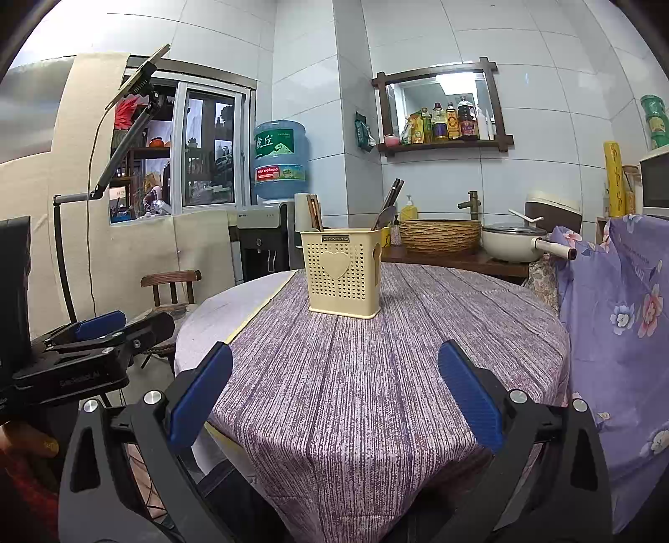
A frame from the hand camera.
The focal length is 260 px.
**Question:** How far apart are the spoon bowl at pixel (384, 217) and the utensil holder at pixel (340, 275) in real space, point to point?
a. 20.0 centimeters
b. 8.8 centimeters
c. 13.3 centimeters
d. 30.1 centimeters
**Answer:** c. 13.3 centimeters

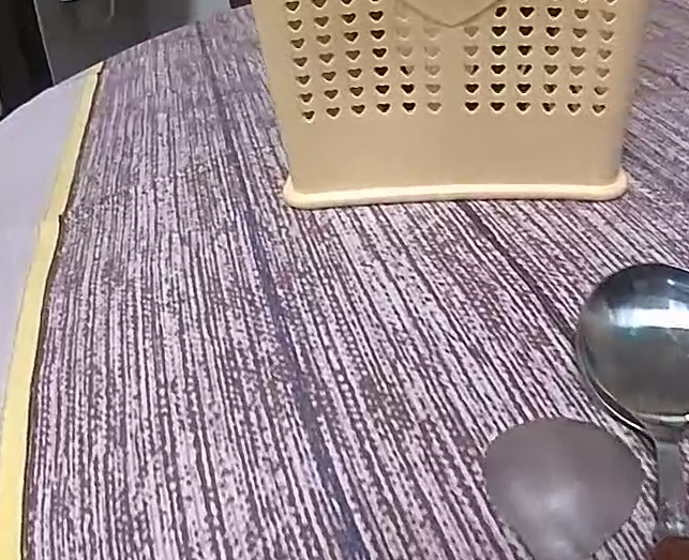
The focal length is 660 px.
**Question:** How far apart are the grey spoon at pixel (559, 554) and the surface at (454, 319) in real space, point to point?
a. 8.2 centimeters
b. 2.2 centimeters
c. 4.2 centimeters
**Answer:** a. 8.2 centimeters

